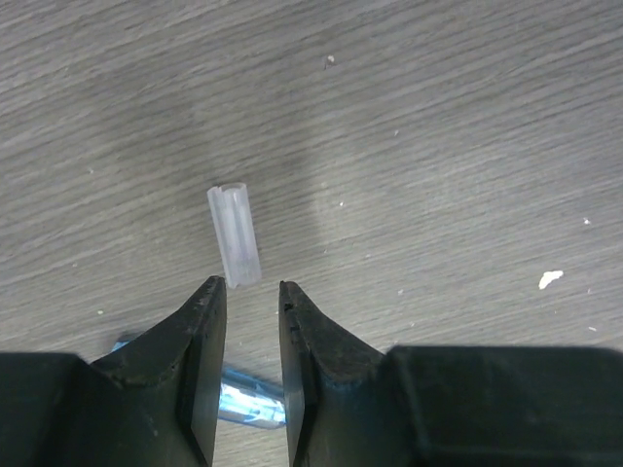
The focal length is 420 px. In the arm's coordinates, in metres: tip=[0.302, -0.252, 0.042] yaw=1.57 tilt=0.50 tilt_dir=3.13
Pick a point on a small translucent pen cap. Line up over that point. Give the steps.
Small translucent pen cap: at (228, 197)
Spot straight below the gripper: (251, 263)
Offset right in the picture: about -0.009 m
Offset up in the picture: about 0.028 m
Picture right, in the arm's axes = (cos(yaw), sin(yaw)) = (cos(1.57), sin(1.57)) = (0.001, 1.000)
Picture up, in the arm's axes = (-sin(yaw), cos(yaw)) = (-1.000, 0.001)
Move = offset right * picture right + offset up * picture up = -0.009 * (0.001, 1.000) + 0.028 * (-1.000, 0.001) = (-0.028, -0.009) m
Target = tip + move = (0.302, -0.252) + (-0.028, -0.009) = (0.274, -0.261) m
Distance to move = sqrt((-0.028)^2 + (-0.009)^2) = 0.029 m
Already lined up (within 0.02 m)? 0.029 >= 0.02, so no
